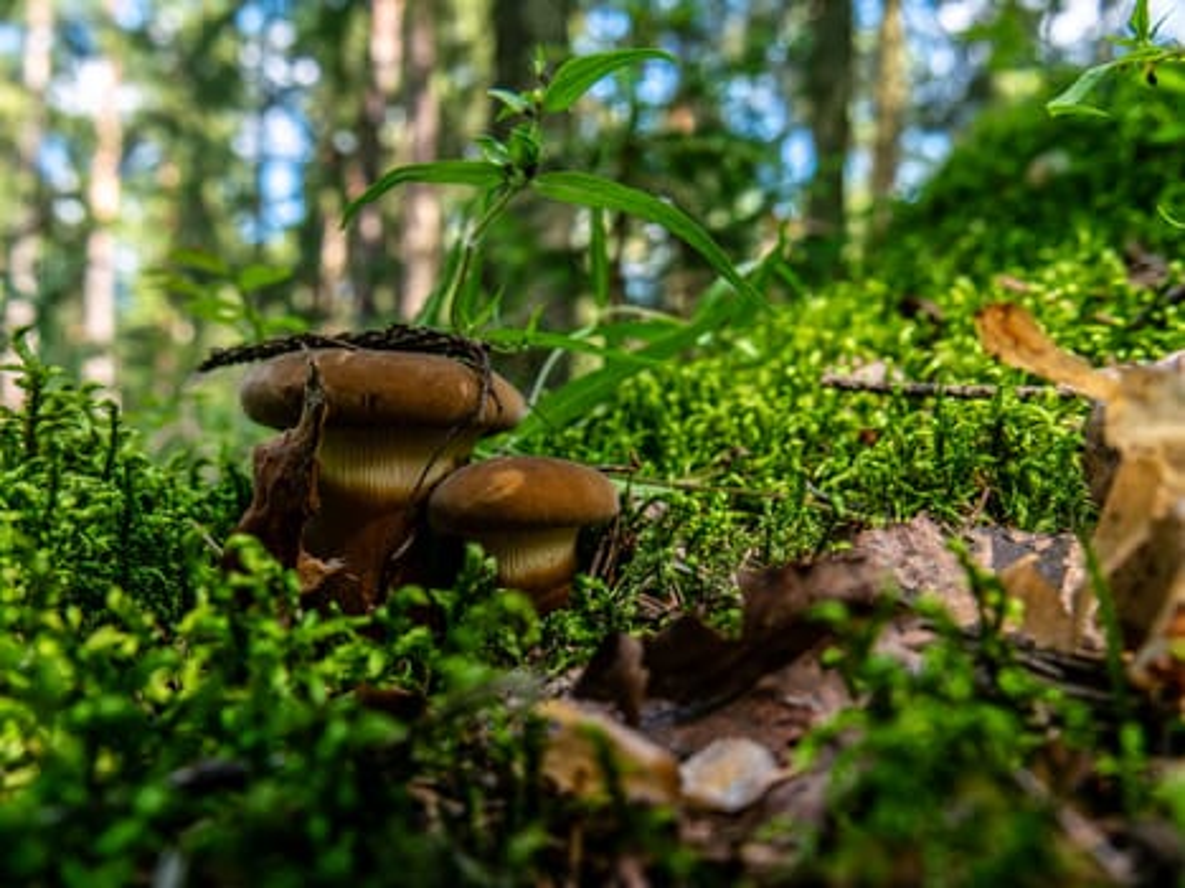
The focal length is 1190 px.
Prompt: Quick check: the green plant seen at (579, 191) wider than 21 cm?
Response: No.

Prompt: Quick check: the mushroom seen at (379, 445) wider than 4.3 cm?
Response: Yes.

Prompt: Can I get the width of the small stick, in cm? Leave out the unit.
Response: 0.4

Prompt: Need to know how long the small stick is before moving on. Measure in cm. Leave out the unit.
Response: 8.4

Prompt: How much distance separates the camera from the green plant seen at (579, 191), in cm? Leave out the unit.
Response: 35.5

